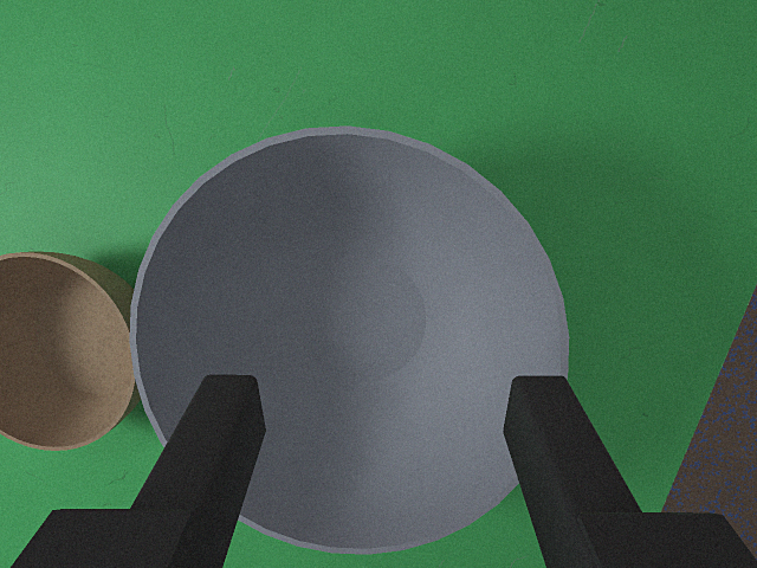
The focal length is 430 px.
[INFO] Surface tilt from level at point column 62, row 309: 0°
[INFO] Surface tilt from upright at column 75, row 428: 13°
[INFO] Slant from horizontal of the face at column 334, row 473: 59°
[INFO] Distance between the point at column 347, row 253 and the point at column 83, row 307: 168 millimeters
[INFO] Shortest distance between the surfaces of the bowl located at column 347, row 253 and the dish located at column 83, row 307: 27 millimeters
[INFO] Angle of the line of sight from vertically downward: 11°
